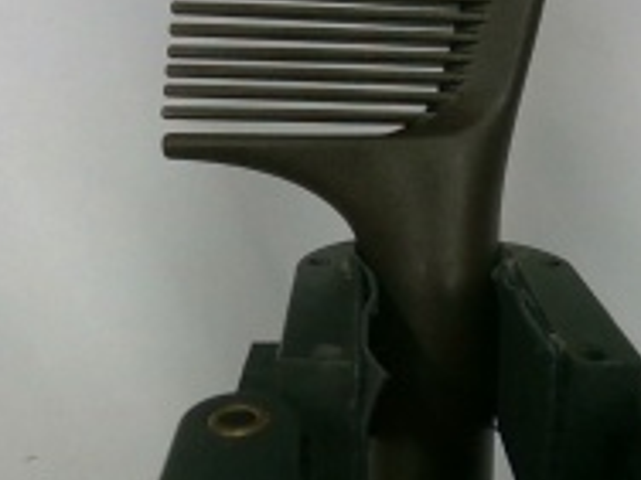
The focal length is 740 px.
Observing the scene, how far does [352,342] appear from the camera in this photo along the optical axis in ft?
0.235

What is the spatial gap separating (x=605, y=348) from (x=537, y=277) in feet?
0.050

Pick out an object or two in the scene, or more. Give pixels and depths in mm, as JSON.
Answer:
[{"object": "dark comb", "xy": [380, 42], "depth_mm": 76}]

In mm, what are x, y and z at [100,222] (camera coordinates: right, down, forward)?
(-47, -4, 164)

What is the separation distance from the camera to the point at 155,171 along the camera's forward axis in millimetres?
166

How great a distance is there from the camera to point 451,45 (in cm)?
7.6

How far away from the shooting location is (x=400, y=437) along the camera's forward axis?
8.4 cm

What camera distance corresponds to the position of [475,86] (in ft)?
0.245

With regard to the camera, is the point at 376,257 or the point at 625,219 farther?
the point at 625,219

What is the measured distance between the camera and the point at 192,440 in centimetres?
6.5

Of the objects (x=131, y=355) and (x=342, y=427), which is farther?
(x=131, y=355)

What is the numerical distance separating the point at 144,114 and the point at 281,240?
0.042 m

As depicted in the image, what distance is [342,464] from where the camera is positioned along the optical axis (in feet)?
0.230

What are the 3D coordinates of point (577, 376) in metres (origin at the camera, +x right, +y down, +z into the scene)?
(0.024, 0.013, 0.068)

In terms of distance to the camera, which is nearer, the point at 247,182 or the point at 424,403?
the point at 424,403

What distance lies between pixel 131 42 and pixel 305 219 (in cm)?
5.7

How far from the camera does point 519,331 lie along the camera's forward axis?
0.260 feet

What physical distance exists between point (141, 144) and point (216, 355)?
0.164 feet
